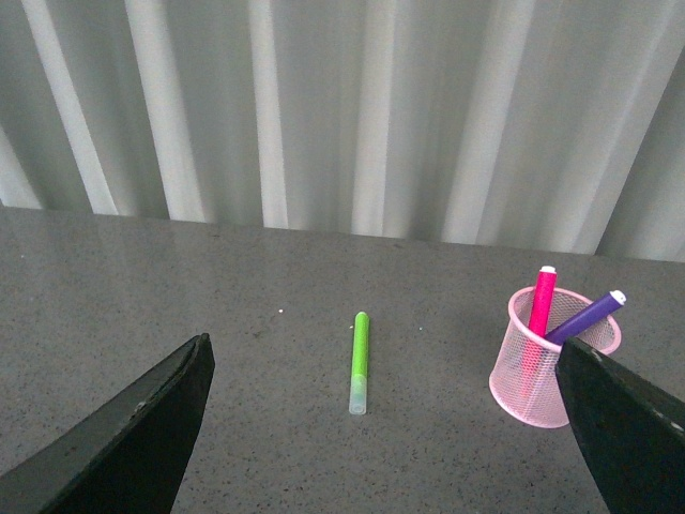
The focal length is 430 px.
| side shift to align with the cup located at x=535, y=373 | Right by 15.5 cm |
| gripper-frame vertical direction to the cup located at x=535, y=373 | Down |
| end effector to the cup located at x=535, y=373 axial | 18.7 cm |
